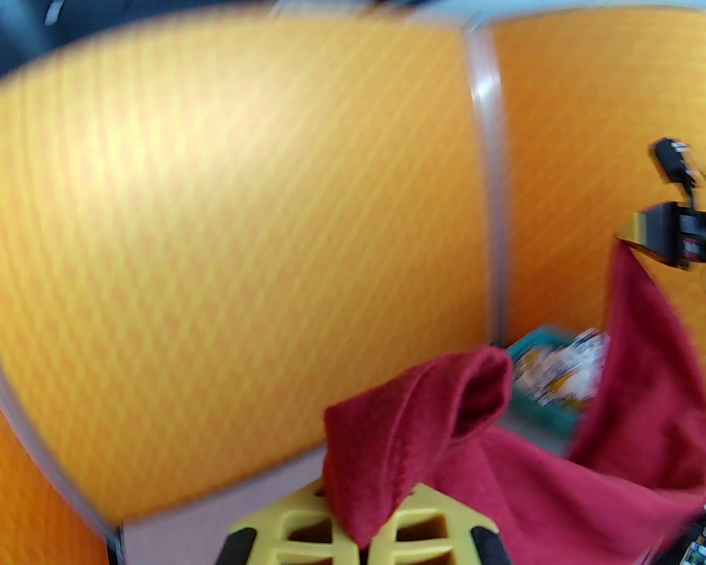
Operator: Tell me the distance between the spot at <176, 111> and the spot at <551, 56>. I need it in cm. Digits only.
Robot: 80.5
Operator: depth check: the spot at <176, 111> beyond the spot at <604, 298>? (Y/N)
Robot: N
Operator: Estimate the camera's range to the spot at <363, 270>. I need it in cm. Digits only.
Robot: 75.7
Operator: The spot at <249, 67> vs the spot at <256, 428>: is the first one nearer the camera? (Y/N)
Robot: Y
